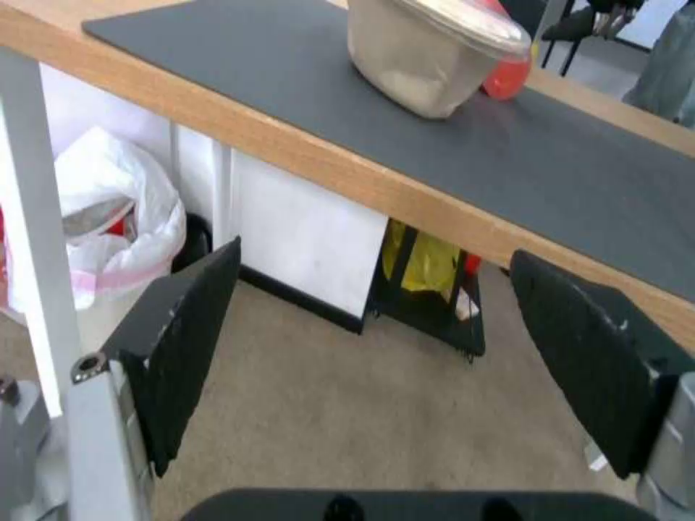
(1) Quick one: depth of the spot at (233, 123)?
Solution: Roughly 23.9 centimeters.
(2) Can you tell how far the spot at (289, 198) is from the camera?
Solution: The spot at (289, 198) sits about 110.2 centimeters away.
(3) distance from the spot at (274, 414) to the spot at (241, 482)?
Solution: Roughly 16.4 centimeters in a straight line.
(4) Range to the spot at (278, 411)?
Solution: It's about 100.5 centimeters away.
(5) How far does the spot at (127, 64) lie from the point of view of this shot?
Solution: Estimated at 23.7 centimeters.
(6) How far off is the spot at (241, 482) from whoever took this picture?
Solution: Around 86.5 centimeters.
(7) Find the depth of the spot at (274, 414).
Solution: 99.6 centimeters or so.
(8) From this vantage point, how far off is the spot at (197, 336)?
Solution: It's roughly 9.8 centimeters from the lens.
